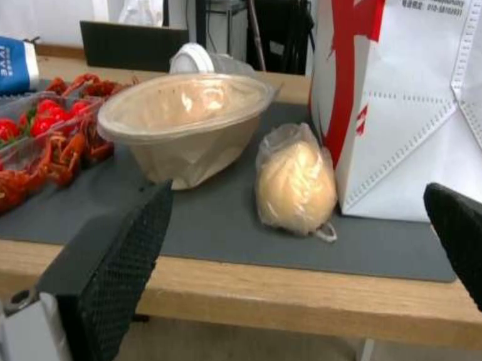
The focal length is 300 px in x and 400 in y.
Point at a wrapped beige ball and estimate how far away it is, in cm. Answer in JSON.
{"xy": [296, 183], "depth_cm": 26.8}
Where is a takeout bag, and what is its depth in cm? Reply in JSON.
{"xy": [447, 74], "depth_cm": 25.6}
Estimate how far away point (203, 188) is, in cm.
32.8
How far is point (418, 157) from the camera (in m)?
0.279
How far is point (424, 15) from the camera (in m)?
0.241
